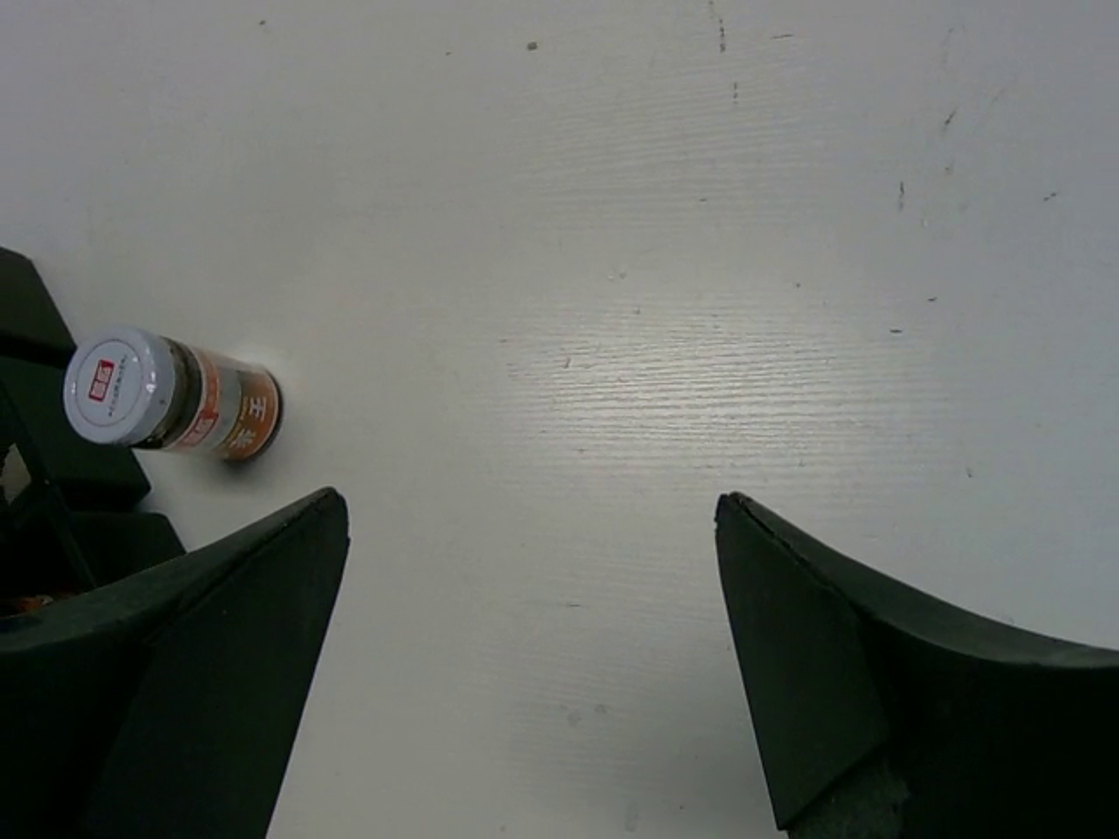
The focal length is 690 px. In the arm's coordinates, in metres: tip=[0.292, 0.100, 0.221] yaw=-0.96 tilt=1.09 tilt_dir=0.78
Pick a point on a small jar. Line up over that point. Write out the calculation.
Small jar: at (142, 388)
Where the gripper would land: (671, 534)
Offset right in the picture ≈ -0.242 m
Offset up in the picture ≈ 0.067 m
Picture right, in the arm's axes = (cos(yaw), sin(yaw)) = (cos(-0.96), sin(-0.96)) = (0.574, -0.819)
Picture up, in the arm's axes = (-sin(yaw), cos(yaw)) = (0.819, 0.574)
Move = offset right · picture right + offset up · picture up = -0.242 · (0.574, -0.819) + 0.067 · (0.819, 0.574) = (-0.084, 0.237) m
New position = tip + move = (0.292, 0.100) + (-0.084, 0.237) = (0.208, 0.337) m
Length of the move = √((-0.084)² + 0.237²) = 0.251 m
Lined up before the move (within 0.02 m)? 0.251 ≥ 0.02, so no
